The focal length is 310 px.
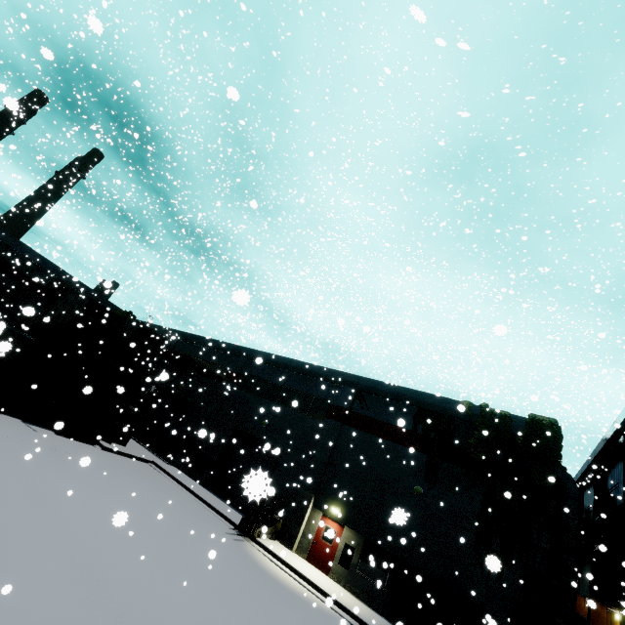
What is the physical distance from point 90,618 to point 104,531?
435 centimetres

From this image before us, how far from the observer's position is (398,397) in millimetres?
19734

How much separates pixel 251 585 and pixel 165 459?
17.1m

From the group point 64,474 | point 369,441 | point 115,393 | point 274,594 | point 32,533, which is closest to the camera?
point 32,533

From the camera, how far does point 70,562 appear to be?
309 inches

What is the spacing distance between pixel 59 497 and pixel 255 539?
32.0ft

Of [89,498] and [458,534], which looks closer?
[89,498]

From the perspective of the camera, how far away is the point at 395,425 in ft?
62.6

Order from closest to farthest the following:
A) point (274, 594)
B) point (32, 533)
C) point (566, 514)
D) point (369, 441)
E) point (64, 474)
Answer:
point (32, 533) < point (274, 594) < point (64, 474) < point (566, 514) < point (369, 441)

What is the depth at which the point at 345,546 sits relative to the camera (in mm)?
16438

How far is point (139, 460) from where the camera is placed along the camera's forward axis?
21.8m

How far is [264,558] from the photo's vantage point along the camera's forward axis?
49.6 ft

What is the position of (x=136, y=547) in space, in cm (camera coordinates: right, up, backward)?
(-573, -764, -1016)

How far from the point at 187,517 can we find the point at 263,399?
10.0 m

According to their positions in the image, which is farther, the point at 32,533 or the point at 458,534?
the point at 458,534

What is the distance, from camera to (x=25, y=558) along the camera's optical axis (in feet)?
23.8

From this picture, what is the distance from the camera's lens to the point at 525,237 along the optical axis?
8.12 meters

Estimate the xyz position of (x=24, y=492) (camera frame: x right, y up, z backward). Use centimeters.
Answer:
(-928, -582, -1009)

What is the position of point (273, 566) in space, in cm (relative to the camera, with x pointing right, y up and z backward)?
(-180, -1190, -1462)

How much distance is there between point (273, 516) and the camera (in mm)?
18047

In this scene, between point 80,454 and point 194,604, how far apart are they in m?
12.3

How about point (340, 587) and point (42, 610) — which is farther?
point (340, 587)

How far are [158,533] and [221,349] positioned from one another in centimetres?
1903
